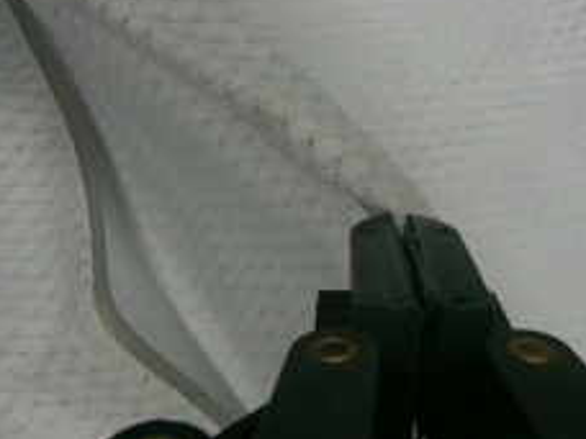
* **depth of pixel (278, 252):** 15.6 centimetres
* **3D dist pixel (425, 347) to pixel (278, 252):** 8.0 centimetres
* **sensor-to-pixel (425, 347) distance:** 7.9 centimetres
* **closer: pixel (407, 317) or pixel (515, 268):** pixel (407, 317)
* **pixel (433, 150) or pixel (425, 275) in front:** pixel (425, 275)
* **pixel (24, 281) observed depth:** 16.0 centimetres
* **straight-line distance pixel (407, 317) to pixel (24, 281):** 12.2 centimetres
